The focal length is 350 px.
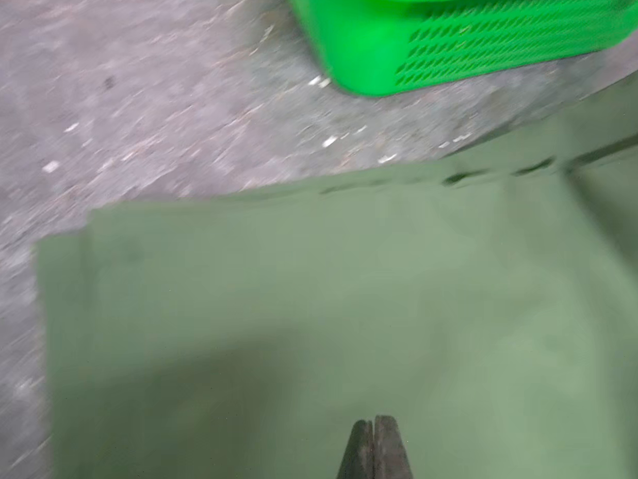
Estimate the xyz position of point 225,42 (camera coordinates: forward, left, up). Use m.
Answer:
(0.268, 0.065, 0.132)

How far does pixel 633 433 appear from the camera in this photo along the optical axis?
119mm

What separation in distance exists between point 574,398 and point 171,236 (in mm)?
204

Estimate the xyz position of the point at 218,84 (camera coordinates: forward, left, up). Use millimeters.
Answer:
(249, 65, 96)

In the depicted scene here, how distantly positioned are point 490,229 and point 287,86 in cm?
16.5

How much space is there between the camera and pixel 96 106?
236 mm

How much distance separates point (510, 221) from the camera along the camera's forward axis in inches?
7.43

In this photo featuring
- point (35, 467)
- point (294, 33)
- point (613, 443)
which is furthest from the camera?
point (294, 33)

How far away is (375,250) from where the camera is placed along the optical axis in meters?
0.18

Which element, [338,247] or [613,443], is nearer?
[613,443]

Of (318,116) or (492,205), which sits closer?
(492,205)

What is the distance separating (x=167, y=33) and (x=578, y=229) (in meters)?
0.30

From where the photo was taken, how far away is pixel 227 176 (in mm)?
215

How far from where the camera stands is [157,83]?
0.25 m

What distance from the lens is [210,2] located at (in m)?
0.29

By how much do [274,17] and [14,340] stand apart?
0.25 metres

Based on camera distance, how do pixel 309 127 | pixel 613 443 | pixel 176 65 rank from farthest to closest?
pixel 176 65
pixel 309 127
pixel 613 443

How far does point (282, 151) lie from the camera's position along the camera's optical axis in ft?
0.74

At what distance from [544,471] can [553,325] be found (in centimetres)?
5.7

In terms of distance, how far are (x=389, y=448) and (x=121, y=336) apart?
0.458ft

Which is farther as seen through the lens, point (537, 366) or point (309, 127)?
point (309, 127)

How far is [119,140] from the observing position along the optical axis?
0.23 meters

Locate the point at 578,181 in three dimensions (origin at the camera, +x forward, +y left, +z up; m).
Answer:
(0.197, -0.164, 0.034)
